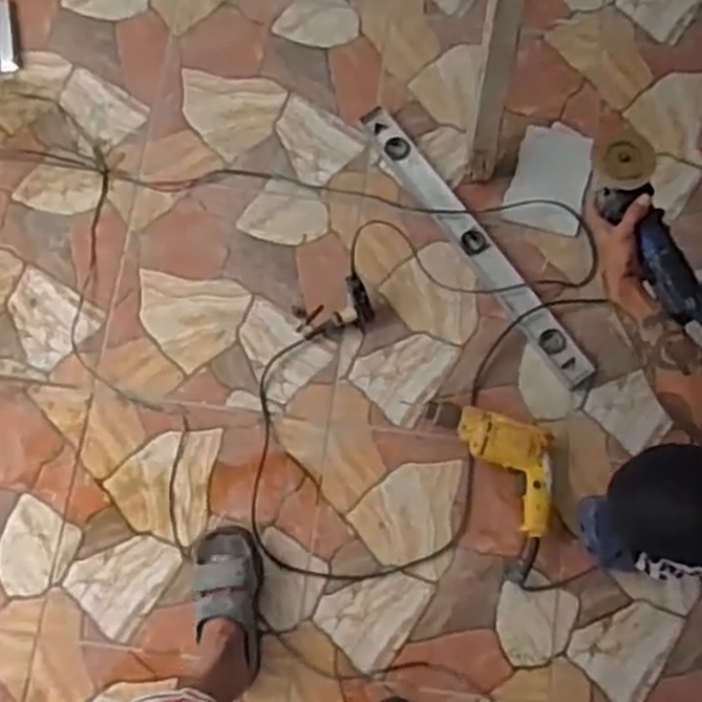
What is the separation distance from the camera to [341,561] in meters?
1.28

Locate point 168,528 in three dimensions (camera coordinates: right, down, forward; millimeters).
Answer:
(-289, 284, 1283)

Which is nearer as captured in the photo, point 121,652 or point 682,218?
point 121,652

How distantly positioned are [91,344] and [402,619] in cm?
67.6

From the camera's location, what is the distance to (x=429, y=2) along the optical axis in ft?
4.93

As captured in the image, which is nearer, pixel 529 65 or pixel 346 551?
pixel 346 551

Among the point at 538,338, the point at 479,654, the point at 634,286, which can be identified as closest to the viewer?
the point at 634,286

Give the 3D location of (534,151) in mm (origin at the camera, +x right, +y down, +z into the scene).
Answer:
(316, -337, 1428)

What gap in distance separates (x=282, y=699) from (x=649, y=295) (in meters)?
0.80

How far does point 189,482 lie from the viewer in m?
1.31

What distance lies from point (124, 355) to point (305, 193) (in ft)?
1.35

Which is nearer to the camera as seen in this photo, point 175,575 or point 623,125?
point 175,575

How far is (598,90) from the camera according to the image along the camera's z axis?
4.718 feet

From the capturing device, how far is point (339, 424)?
1333mm

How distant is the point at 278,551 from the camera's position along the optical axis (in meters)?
1.27

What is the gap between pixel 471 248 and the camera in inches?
54.55

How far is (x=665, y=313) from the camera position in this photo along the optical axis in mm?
1089

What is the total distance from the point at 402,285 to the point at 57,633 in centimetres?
77.9

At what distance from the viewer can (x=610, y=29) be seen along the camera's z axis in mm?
1466

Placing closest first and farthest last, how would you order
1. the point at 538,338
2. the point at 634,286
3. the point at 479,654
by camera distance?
the point at 634,286
the point at 479,654
the point at 538,338

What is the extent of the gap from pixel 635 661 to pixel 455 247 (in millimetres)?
724

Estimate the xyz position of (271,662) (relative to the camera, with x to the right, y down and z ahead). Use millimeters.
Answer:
(-122, 481, 1220)

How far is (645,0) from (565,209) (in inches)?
15.75
